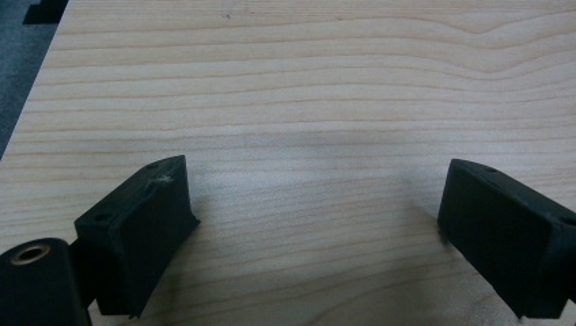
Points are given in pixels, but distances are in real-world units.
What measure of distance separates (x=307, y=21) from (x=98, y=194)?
120 mm

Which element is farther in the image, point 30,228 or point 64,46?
point 64,46

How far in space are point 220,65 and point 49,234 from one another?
0.300 feet

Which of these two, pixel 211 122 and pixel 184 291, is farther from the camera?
pixel 211 122

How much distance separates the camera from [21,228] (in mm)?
101

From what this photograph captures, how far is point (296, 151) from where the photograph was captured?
0.114m

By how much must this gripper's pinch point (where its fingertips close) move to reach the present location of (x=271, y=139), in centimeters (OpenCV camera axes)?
(-1.6, -1.7, 0.3)

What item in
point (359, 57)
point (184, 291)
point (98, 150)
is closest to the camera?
point (184, 291)

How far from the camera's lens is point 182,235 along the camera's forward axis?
0.083 metres

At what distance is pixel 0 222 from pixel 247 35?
0.121 meters

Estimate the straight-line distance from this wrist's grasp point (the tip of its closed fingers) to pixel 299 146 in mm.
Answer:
15

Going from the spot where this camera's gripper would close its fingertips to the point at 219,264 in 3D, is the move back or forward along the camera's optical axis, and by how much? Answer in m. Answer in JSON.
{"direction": "back", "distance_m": 0.018}

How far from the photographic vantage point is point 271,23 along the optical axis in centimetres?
14.4

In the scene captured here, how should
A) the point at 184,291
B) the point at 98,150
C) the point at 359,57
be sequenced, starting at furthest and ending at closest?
the point at 359,57
the point at 98,150
the point at 184,291

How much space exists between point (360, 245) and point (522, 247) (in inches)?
1.76

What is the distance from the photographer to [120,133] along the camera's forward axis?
0.118 metres

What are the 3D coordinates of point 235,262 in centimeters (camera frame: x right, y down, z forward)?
(-1.7, 3.2, 9.6)

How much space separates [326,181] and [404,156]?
1.25 inches

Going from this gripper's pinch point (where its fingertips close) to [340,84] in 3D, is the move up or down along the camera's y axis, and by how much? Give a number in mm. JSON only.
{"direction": "up", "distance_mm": 41}

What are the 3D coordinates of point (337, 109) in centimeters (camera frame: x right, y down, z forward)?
(2.0, -2.2, 12.2)

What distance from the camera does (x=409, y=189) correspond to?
0.107m

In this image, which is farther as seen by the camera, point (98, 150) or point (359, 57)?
point (359, 57)

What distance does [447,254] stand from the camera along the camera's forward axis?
0.097 meters

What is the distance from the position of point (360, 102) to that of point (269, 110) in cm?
3.8

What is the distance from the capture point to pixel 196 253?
9.7 centimetres

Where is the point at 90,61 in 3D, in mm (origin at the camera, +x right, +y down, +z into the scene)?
(-91, -47, 134)

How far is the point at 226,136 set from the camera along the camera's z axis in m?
0.117
